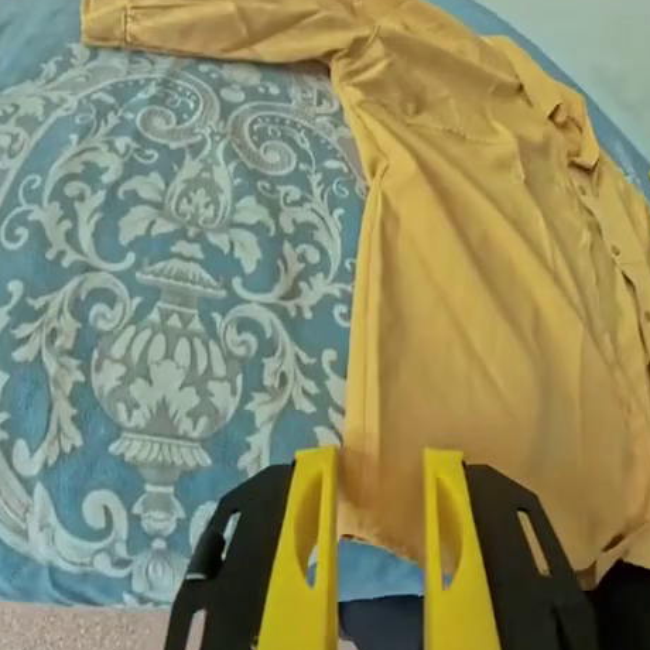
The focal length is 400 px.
Prompt: Checking: how far is the spot at pixel [368, 554] from my camera right now, in cm?
Response: 18.1 centimetres

Prompt: Checking: how far is the spot at pixel [483, 647] from my camera right now, in cm?
Response: 4.9 centimetres

Prompt: Checking: how far is the spot at pixel [52, 253] from my camera right now, in cm?
Response: 19.2 centimetres

